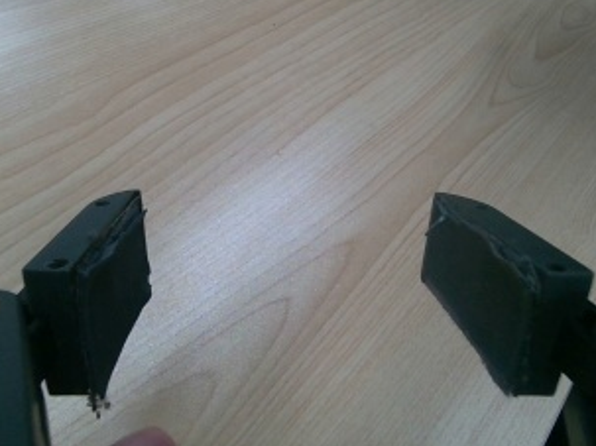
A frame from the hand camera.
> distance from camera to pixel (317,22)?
Roughly 0.264 metres.
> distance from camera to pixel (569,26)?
Roughly 0.330 metres.
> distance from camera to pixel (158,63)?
Roughly 0.215 metres.
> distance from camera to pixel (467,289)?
Roughly 0.096 metres.
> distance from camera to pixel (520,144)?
Roughly 0.246 metres.
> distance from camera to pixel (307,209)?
Roughly 0.189 metres.
